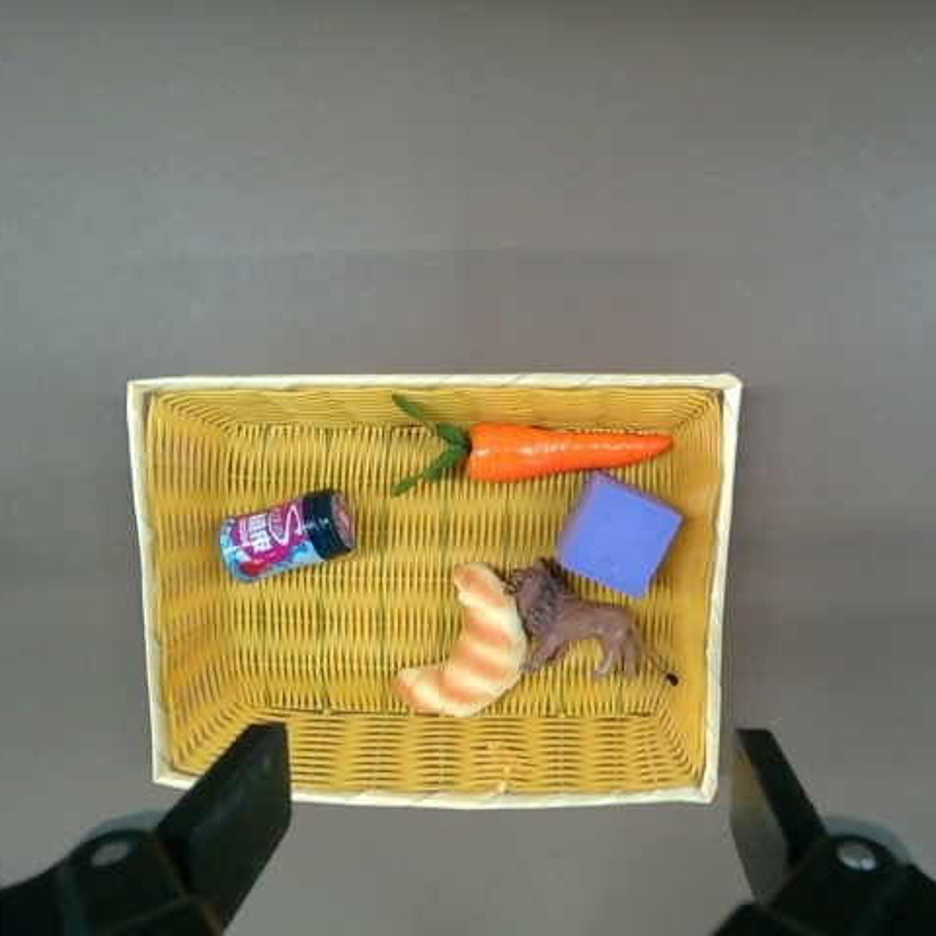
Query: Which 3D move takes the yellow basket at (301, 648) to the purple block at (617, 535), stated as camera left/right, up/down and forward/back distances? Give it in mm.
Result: 232 mm to the right, 91 mm up, 73 mm back
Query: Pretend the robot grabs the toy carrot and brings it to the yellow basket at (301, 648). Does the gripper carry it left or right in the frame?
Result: left
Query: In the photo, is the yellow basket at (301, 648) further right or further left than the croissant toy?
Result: left
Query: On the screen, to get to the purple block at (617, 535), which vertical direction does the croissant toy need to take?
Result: up
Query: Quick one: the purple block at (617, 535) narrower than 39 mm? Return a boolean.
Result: false
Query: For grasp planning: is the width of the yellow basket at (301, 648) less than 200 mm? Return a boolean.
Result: false
